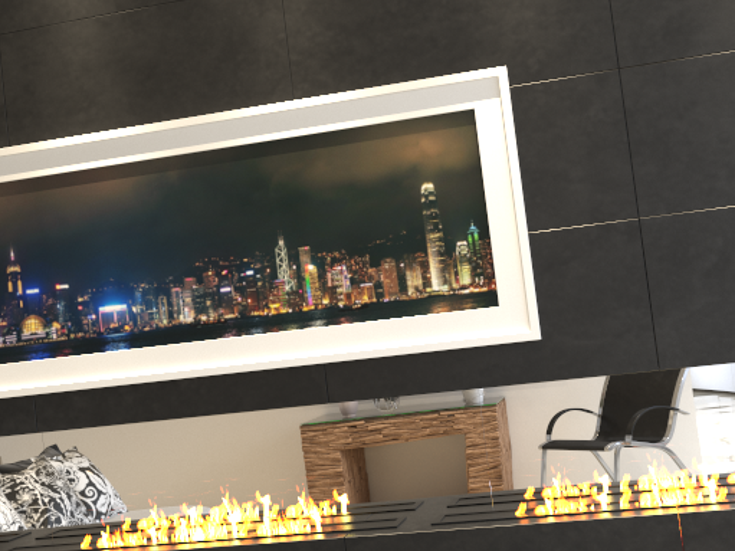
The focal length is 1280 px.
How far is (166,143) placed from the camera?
3967 millimetres

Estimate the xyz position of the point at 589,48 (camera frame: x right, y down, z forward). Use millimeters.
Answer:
(640, -659, 3735)

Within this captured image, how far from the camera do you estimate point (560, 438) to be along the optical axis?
4096mm

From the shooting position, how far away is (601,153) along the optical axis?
372 cm

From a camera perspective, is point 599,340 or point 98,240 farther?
point 98,240

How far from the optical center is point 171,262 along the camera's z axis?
13.0 feet

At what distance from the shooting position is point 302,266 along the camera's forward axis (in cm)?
388

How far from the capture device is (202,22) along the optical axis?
13.0 feet

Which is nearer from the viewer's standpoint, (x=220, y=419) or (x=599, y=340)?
(x=599, y=340)

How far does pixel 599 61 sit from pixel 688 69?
25cm

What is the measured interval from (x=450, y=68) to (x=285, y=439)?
1.36 metres

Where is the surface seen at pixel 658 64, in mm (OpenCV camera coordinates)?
(827, -605, 3695)

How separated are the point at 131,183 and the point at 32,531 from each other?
53.0 inches

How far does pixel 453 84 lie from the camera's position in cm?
379

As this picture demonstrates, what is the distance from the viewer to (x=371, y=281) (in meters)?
3.84

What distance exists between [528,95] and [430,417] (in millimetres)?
1104

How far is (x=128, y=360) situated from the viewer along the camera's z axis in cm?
398

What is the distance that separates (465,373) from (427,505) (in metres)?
0.61

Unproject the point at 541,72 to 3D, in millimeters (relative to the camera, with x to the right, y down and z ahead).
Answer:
(506, -593, 3758)

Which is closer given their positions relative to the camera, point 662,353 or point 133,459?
point 662,353

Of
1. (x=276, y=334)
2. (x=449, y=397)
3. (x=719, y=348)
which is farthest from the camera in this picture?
(x=449, y=397)

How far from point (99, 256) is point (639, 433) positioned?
1782 mm

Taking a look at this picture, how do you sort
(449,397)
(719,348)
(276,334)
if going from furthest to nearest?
(449,397)
(276,334)
(719,348)
